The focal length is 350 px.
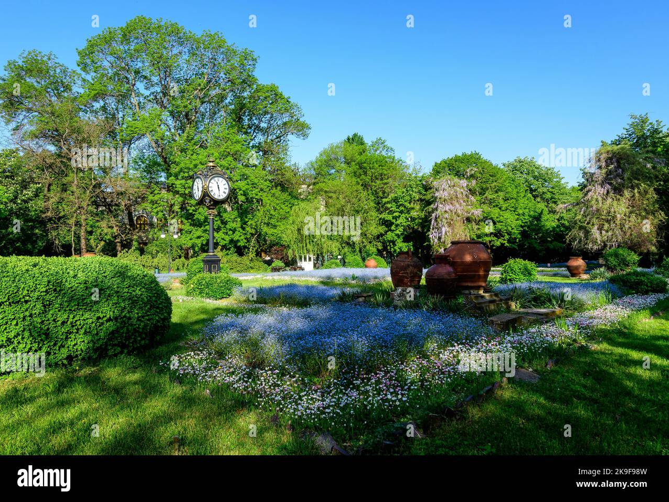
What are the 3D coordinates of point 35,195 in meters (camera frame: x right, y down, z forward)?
(-21.73, -4.07, 25.62)

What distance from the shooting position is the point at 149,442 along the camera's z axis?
134 inches

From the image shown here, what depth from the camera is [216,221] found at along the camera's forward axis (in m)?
29.1

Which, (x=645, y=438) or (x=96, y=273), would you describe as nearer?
(x=645, y=438)

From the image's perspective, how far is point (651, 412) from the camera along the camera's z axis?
3.88 meters

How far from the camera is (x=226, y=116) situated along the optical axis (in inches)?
1270

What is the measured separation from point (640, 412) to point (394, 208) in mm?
32600

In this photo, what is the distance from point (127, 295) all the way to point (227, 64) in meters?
29.5

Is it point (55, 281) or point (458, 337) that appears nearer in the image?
point (55, 281)

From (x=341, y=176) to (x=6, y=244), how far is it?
3082cm

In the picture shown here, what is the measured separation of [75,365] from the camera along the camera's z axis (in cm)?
567

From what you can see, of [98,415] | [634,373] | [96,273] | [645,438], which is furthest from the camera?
[96,273]

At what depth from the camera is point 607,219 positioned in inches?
950

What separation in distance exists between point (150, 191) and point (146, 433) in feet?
101

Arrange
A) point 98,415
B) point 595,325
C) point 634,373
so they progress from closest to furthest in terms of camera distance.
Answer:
1. point 98,415
2. point 634,373
3. point 595,325

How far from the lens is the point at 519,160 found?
4654 centimetres

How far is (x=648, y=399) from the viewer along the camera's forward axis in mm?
4220

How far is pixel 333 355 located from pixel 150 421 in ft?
8.47

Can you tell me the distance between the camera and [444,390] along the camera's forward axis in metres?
4.53

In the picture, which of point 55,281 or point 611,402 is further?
point 55,281

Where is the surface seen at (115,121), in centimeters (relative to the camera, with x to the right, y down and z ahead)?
(-1880, -1113, 3022)

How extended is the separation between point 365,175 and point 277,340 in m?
36.1

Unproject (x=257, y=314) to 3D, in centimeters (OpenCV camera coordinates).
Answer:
(-187, 155, 864)
